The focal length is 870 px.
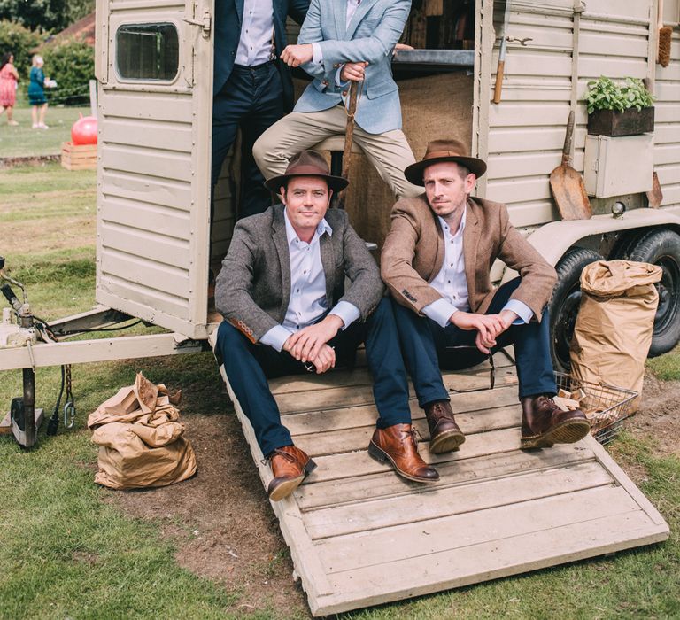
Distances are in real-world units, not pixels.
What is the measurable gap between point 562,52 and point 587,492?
3.13 metres

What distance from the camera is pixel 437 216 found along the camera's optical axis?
488 centimetres

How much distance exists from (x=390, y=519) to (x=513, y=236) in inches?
70.7

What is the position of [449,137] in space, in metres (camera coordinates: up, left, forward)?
(1.16, -0.73, 5.86)

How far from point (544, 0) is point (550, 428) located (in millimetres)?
2993

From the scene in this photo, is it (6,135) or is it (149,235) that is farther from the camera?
(6,135)

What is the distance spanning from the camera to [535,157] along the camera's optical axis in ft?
19.4

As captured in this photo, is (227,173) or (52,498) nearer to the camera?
(52,498)

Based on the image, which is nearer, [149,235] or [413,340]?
[413,340]

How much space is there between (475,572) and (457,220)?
6.45 ft

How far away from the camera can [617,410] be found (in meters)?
5.50

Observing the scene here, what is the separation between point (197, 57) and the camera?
493 centimetres

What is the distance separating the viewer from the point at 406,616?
12.1ft

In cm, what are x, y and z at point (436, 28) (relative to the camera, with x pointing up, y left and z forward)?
(231, -79, 718)

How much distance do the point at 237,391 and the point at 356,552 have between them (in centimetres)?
100

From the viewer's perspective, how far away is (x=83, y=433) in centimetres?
557

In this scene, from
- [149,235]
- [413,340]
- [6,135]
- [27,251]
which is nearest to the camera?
[413,340]

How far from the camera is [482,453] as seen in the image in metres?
4.53

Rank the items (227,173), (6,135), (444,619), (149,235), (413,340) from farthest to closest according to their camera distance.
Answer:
1. (6,135)
2. (227,173)
3. (149,235)
4. (413,340)
5. (444,619)

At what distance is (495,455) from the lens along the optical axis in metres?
4.55

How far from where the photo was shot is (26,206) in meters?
12.7

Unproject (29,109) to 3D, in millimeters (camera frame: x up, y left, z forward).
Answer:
(6717, 10395, 29219)

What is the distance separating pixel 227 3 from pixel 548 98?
223 centimetres
